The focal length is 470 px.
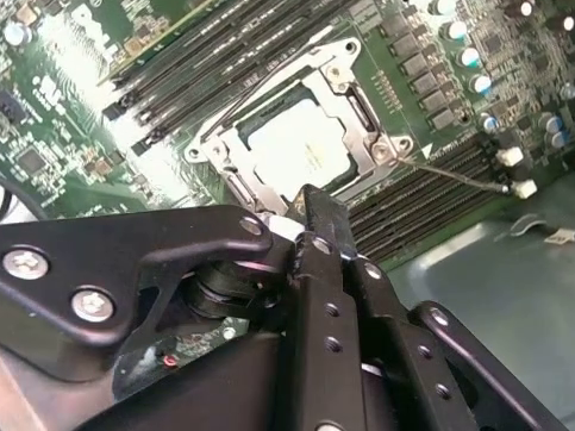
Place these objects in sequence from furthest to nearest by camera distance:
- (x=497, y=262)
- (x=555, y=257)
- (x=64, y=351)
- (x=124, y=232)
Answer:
(x=497, y=262) → (x=555, y=257) → (x=124, y=232) → (x=64, y=351)

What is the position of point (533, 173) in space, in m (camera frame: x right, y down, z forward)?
(0.135, -0.023, 0.258)

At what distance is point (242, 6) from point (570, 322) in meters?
0.196

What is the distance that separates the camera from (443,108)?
0.240 metres

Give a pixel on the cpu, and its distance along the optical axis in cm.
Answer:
[299, 148], 24.2 cm

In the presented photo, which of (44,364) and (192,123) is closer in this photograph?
(44,364)

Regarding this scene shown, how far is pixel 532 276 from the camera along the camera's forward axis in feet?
0.711

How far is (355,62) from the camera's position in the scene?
0.234 metres

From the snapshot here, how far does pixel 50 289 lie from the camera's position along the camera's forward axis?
0.067m

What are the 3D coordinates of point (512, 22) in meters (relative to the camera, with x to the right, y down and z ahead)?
(0.108, -0.092, 0.229)

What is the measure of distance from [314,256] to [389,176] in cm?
14.7

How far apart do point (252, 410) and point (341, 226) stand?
8.7 cm

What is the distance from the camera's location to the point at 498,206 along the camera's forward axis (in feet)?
0.866

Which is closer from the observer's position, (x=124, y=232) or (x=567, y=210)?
(x=124, y=232)

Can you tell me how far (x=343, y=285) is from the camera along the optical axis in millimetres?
125

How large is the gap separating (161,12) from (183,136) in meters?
0.059

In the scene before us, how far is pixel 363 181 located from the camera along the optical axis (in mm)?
256

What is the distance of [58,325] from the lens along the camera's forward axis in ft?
0.208
